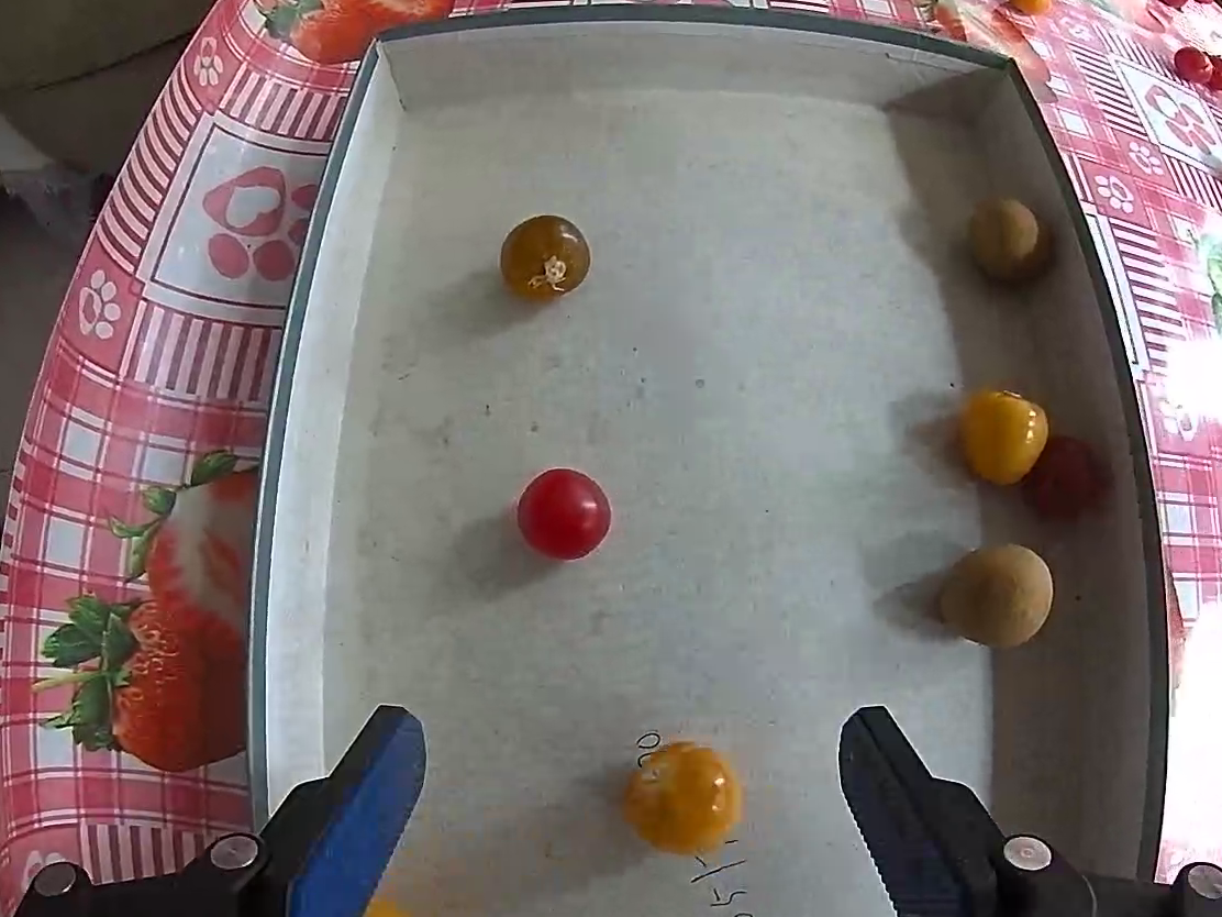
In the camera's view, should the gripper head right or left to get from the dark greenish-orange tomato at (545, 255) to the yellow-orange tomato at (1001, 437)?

Right.

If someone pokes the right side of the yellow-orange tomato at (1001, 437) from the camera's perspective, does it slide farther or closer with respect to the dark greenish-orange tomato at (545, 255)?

Closer.

